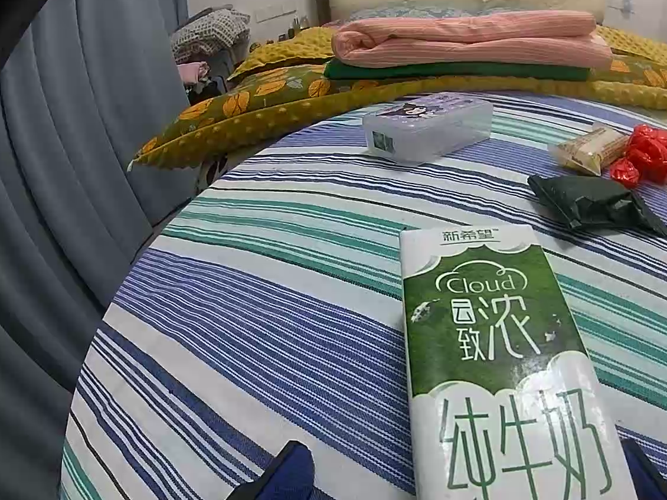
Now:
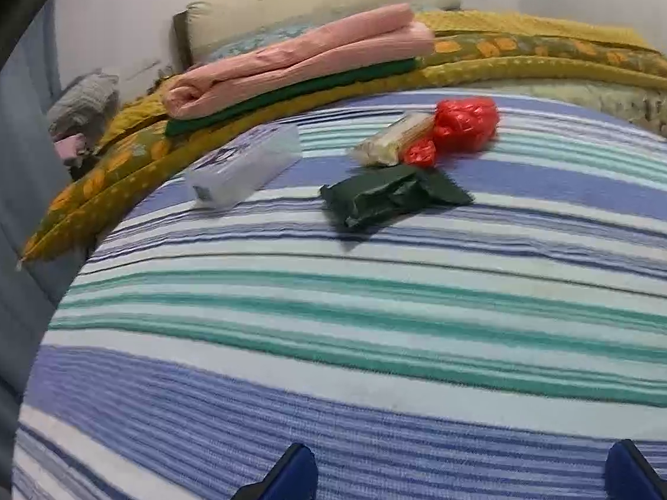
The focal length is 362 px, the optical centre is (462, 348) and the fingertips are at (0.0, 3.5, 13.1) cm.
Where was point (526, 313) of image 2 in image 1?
out of view
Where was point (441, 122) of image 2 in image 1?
[640, 147]
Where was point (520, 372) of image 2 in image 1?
out of view
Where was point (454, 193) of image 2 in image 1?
[657, 223]
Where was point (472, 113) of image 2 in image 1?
out of view
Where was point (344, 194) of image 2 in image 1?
[566, 193]
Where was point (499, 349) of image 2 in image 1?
out of view
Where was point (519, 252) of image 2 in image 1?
out of view
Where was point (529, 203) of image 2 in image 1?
out of view
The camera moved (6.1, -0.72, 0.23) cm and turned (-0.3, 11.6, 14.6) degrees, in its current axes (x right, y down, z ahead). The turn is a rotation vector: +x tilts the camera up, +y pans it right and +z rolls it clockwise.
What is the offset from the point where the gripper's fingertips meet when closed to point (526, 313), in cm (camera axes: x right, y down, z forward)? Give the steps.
Match in image 1: out of view, so can't triangulate
Depth ≈ 15.5 cm
Right of the camera = (x - centre x) * depth / focal length = (526 - 462) * 15.5 / 362 = 2.7 cm
Down from the camera = (y - centre y) * depth / focal length = (313 - 348) * 15.5 / 362 = -1.5 cm
Offset = (right, down, depth) - fingertips = (2.7, -1.5, 15.5) - (0.0, 3.5, 13.1) = (2.7, -5.0, 2.4) cm
Between the fingers? no
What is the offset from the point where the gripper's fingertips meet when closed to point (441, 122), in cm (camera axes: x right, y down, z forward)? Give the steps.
Match in image 1: (640, 147)
Lens distortion: too large to triangulate
Depth ≈ 23.1 cm
Right of the camera ≈ -1.6 cm
Down from the camera ≈ -16.8 cm
Offset = (right, down, depth) - fingertips = (-1.6, -16.8, 23.1) - (0.0, 3.5, 13.1) = (-1.6, -20.3, 10.0) cm
Between the fingers? no
